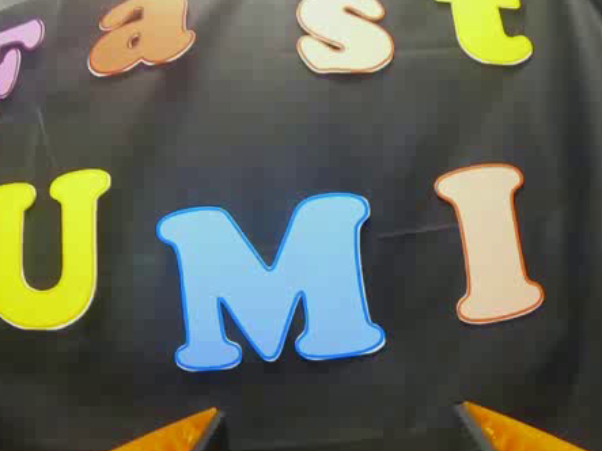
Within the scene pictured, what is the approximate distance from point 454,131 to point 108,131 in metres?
0.615

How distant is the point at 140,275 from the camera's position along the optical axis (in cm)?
67.8

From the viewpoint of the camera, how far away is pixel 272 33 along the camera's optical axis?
0.750 meters

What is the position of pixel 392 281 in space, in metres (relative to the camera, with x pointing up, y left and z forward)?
(-0.100, -0.141, 0.661)

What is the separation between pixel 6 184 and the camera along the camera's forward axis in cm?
69.9

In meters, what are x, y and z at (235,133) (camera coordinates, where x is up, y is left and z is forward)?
(0.175, 0.111, 0.714)

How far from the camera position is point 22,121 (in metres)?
0.723

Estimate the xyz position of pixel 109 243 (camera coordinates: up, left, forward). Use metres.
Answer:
(-0.034, 0.325, 0.687)

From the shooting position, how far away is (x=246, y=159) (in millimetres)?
705

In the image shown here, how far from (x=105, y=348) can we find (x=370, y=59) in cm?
73.8

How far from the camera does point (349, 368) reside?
2.102 ft

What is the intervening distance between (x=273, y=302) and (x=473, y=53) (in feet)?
2.065

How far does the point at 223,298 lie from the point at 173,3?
67.5 cm

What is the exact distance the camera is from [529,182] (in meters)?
0.675

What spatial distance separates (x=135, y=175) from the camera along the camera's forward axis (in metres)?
0.706

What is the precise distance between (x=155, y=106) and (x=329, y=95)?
0.311 meters

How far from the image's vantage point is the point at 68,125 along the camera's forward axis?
28.41 inches

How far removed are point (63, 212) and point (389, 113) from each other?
60.4cm
